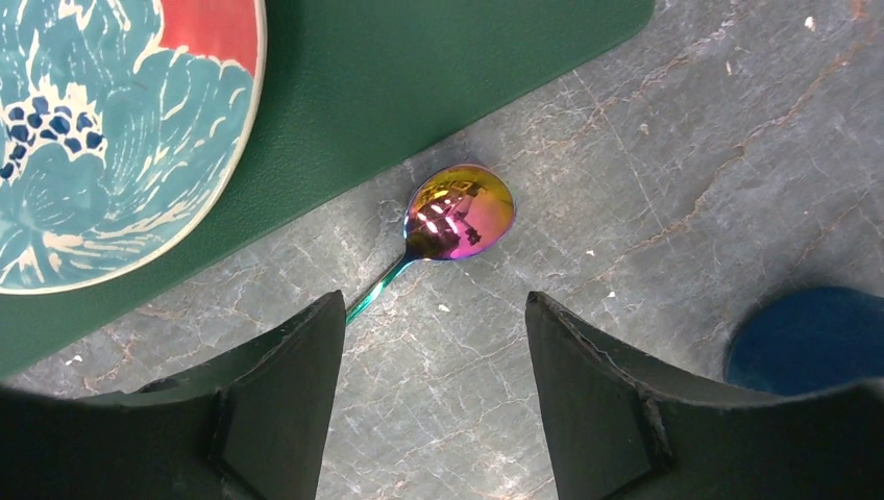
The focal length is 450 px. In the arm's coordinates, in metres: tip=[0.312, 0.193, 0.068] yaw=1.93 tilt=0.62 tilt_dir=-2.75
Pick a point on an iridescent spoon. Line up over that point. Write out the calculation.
Iridescent spoon: at (462, 207)
Spot straight below the gripper: (438, 262)
Offset right in the image: about 0.010 m
Offset up in the image: about 0.026 m
Image right, in the arm's axes = (cos(yaw), sin(yaw)) = (cos(1.93), sin(1.93)) = (-0.352, 0.936)
Image up, in the arm's axes = (-sin(yaw), cos(yaw)) = (-0.936, -0.352)
Move = offset right * image right + offset up * image up = 0.010 * (-0.352, 0.936) + 0.026 * (-0.936, -0.352) = (-0.028, 0.000) m
New position = tip + move = (0.312, 0.193) + (-0.028, 0.000) = (0.284, 0.193) m
Length of the move = sqrt((-0.028)^2 + 0.000^2) = 0.028 m
Lined up before the move (within 0.02 m)? 0.028 >= 0.02, so no
